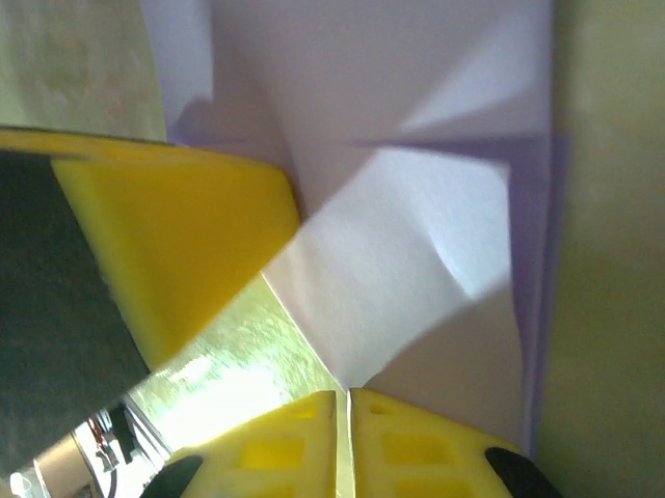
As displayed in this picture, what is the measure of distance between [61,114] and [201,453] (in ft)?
0.58

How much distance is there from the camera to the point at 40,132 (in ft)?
0.30

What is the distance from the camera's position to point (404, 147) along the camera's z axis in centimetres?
6.3

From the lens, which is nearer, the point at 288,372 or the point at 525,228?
the point at 525,228

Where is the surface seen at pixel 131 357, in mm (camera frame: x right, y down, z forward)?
(-32, 17, 62)

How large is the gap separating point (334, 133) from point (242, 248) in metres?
0.03

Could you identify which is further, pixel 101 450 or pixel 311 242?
pixel 101 450

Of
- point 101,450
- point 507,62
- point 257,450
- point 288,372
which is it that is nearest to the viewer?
point 507,62

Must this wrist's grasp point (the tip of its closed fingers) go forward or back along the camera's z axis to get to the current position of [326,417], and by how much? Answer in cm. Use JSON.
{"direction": "back", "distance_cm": 1.7}

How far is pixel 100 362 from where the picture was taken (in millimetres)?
61

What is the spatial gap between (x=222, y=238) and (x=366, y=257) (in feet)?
0.09

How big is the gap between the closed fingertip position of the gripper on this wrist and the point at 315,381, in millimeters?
12

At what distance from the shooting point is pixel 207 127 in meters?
0.10

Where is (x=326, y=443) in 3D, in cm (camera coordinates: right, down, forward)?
(-0.1, 3.2, 6.7)

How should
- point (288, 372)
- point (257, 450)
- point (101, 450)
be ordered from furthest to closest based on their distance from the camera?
point (101, 450) → point (288, 372) → point (257, 450)

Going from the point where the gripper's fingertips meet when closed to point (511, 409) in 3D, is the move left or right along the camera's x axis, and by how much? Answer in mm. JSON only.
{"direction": "right", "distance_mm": 27}

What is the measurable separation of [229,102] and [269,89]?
15 mm

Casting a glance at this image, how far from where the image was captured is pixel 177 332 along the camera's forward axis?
6.4 cm

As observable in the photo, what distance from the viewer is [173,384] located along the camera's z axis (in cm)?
19.1

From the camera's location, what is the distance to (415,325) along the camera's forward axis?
0.240ft

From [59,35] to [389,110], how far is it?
153 mm

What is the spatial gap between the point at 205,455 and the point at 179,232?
0.04m

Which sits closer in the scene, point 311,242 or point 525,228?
point 525,228

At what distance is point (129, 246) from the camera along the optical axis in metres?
0.06

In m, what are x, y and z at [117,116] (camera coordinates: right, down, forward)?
(-0.074, -0.045, 0.136)

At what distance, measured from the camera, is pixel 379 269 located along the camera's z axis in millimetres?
75

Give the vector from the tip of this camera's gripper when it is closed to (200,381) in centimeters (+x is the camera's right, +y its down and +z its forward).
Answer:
(-5.7, 1.7, 7.1)
